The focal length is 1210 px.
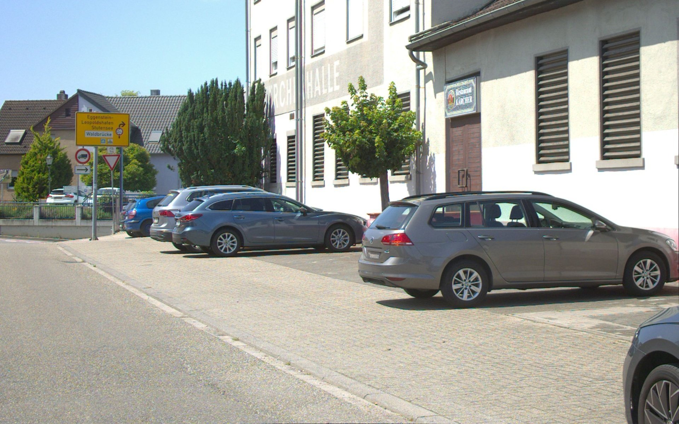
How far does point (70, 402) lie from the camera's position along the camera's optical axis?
879 cm

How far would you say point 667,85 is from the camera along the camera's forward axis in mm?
18914

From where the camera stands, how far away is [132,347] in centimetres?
1221

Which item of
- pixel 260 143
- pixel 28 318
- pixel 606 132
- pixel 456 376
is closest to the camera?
pixel 456 376

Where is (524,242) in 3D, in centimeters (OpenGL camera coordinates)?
(244, -45, -1576)

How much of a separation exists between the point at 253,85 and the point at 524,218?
26.4 metres

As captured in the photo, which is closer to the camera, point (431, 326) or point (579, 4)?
point (431, 326)

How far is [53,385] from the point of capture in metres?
9.58

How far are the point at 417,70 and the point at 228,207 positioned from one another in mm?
5840

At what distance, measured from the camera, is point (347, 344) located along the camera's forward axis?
40.2 feet

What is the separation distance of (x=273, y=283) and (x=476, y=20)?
806cm

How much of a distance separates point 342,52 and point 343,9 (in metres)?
1.24

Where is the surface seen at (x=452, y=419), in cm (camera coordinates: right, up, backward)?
(79, -144, -825)

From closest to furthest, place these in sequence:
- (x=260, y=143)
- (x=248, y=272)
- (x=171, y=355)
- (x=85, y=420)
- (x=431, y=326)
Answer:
1. (x=85, y=420)
2. (x=171, y=355)
3. (x=431, y=326)
4. (x=248, y=272)
5. (x=260, y=143)

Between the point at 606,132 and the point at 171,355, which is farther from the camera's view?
the point at 606,132

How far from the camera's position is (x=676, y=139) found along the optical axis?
18726 mm

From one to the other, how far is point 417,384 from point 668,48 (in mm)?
10831

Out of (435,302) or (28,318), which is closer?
(28,318)

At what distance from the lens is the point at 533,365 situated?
10681mm

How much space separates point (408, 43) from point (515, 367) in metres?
20.4

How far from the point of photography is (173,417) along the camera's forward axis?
834 centimetres

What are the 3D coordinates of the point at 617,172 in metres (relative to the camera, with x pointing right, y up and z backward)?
(4.71, 0.58, -20.37)

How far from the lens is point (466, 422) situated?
8143 millimetres
